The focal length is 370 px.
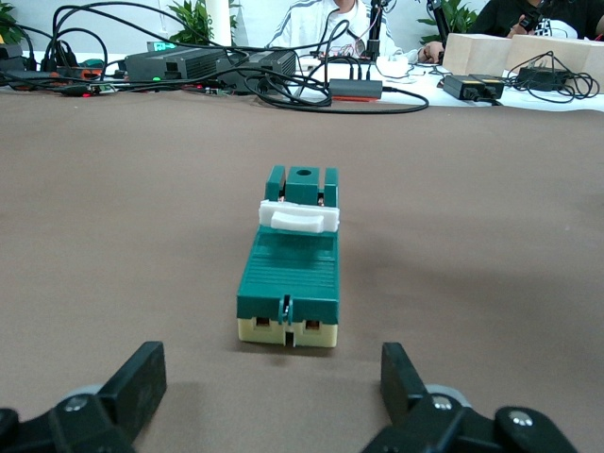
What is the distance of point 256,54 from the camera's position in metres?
0.741

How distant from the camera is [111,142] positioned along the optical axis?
41.3 centimetres

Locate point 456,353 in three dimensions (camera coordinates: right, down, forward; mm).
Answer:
(67, 55, 162)

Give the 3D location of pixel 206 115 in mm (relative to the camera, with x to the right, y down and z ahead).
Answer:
(-142, -165, 523)

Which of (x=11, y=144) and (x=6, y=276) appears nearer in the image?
(x=6, y=276)

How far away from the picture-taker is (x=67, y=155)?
37.4cm

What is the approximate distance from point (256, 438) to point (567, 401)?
0.121 metres

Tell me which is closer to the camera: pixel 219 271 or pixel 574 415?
pixel 574 415

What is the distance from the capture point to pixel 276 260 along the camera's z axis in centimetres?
17.2

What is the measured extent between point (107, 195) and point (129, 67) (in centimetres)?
54.9

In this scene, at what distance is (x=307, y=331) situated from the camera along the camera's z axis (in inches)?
6.27

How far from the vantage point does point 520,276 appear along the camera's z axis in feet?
0.690

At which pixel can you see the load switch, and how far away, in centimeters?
(291, 273), 16.5 centimeters

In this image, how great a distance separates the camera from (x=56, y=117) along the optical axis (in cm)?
50.5

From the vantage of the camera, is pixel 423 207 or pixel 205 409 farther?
pixel 423 207

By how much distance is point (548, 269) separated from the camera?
0.217 metres

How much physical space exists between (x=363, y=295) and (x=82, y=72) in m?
0.788

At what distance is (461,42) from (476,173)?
2.664ft
